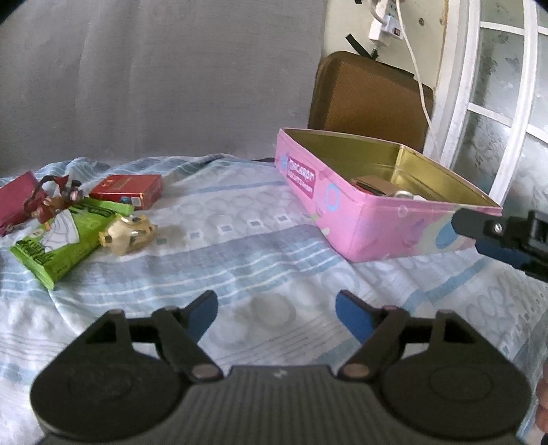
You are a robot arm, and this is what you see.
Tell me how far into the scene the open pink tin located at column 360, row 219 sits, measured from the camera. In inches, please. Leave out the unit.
8.7
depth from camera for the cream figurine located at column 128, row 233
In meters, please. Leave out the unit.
0.195
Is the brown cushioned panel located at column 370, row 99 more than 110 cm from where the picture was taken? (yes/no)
no
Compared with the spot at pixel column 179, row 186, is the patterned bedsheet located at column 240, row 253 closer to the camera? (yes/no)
yes
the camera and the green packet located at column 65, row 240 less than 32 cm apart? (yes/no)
yes
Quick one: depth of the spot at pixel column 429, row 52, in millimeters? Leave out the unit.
464
